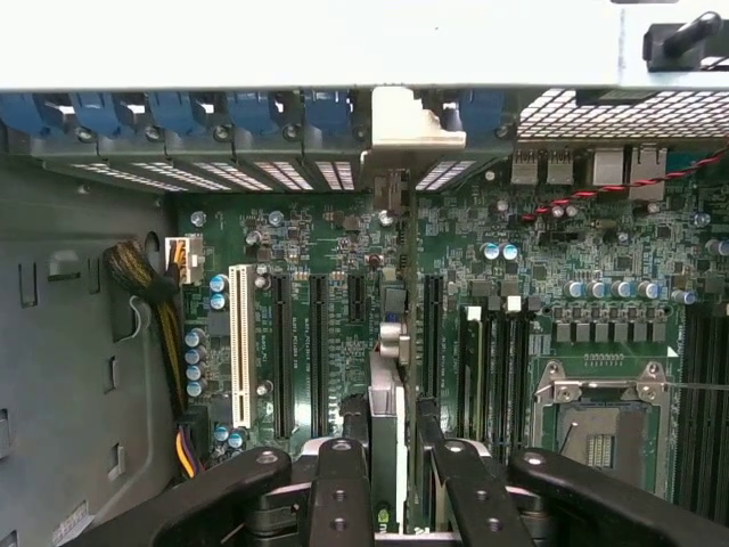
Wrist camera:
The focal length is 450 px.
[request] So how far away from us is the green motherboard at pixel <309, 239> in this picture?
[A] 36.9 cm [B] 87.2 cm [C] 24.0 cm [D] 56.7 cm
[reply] [C]
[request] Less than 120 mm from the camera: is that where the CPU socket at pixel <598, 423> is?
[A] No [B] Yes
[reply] [A]
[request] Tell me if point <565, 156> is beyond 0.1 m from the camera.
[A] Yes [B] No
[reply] [A]
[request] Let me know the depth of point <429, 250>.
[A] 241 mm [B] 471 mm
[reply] [A]
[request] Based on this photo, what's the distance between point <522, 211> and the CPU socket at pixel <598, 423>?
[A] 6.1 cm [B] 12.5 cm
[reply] [B]
